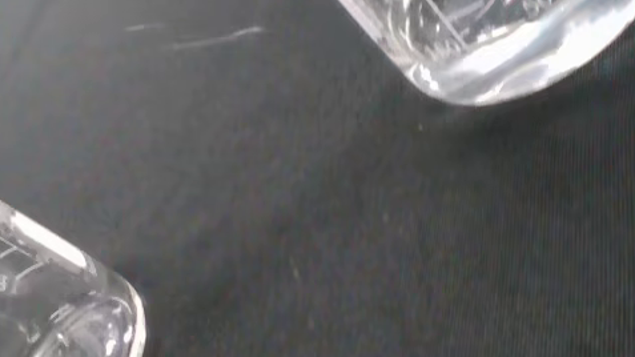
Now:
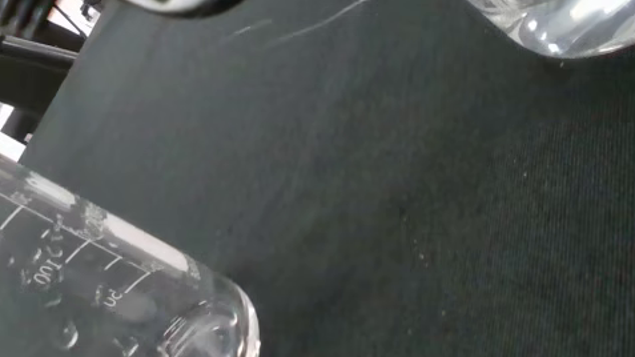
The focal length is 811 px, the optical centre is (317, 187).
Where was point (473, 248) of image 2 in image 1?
[340, 272]
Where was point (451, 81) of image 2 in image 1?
[332, 124]
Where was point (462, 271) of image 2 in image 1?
[330, 290]
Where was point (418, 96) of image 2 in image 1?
[302, 131]
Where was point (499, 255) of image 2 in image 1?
[360, 280]
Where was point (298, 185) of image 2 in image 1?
[187, 193]
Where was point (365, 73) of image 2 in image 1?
[255, 100]
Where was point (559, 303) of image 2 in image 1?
[403, 324]
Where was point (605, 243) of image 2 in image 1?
[440, 281]
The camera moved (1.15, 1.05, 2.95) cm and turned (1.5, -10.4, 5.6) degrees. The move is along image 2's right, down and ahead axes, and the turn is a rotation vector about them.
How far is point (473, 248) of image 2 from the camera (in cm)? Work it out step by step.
Match in image 1: (340, 272)
Lens distortion: small
Corrected for the turn = (340, 272) rotated by (-1.5, 10.4, -5.6) degrees = (499, 286)
Parallax in y = 286 - 248 = 38 px
Pixels from centre = 286 - 187 = 99 px
Depth = (focal length * move down - pixels from centre * move ahead) / parallax = (811 * 1.05 - 99 * 2.95) / 38 = (851.55 - 292.05) / 38 = 559.5 / 38 = 14.7 cm
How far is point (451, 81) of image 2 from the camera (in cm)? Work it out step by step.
Match in image 1: (332, 124)
Lens distortion: small
Corrected for the turn = (332, 124) rotated by (-1.5, 10.4, -5.6) degrees = (476, 136)
Parallax in y = 136 - 81 = 55 px
Pixels from centre = 136 - 187 = -51 px
Depth = (focal length * move down - pixels from centre * move ahead) / parallax = (811 * 1.05 - (-51) * 2.95) / 55 = (851.55 - (-150.45)) / 55 = 1002 / 55 = 18.2 cm
